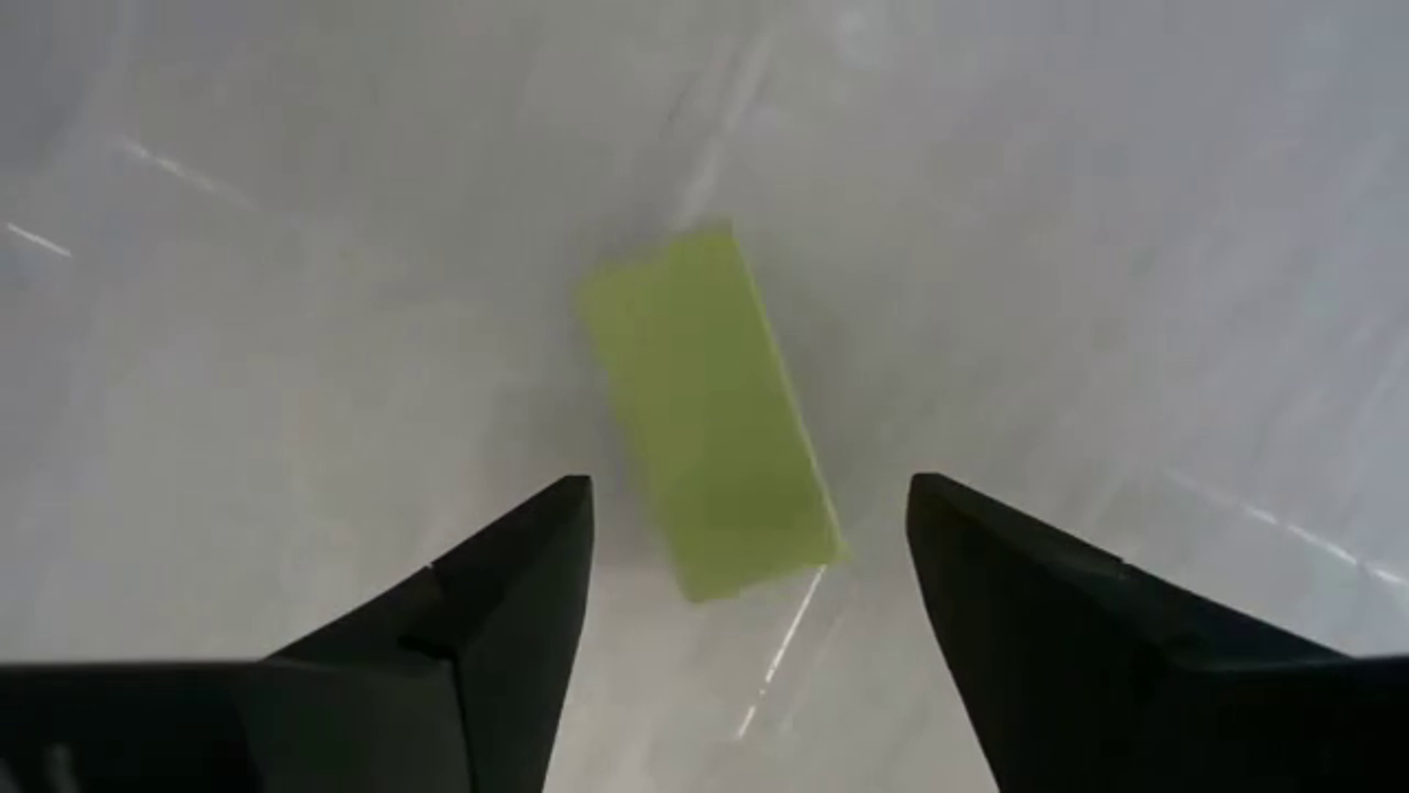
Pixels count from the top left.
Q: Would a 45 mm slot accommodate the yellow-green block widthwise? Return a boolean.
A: true
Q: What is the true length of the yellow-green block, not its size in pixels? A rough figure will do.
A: Approximately 59 mm.
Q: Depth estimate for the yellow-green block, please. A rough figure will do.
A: About 121 mm from the camera.
